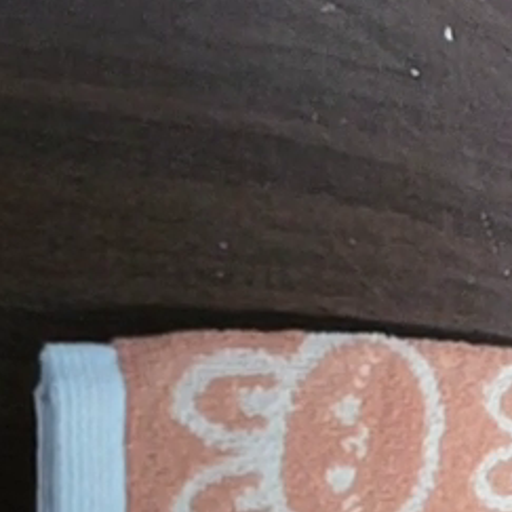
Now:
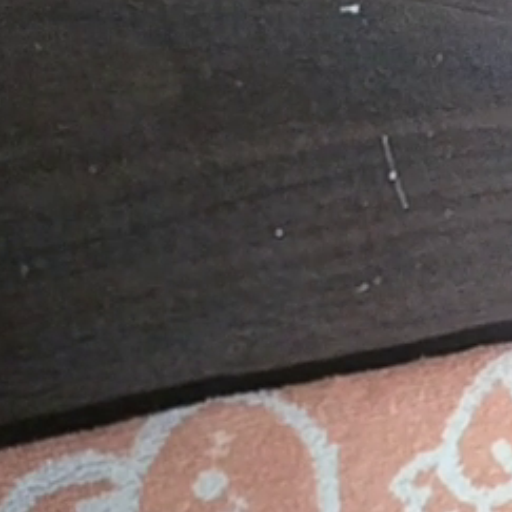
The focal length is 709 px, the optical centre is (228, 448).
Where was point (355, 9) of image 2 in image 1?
out of view
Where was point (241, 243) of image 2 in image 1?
out of view
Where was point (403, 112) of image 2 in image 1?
out of view
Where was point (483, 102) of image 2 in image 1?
out of view
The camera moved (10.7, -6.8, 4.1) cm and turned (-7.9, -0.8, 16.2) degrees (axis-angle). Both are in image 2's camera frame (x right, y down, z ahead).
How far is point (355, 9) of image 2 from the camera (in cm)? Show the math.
Same point in image 1: out of view, so can't triangulate
Estimated depth ≈ 15.1 cm
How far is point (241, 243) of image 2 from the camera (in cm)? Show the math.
Same point in image 1: out of view, so can't triangulate
Estimated depth ≈ 14.3 cm
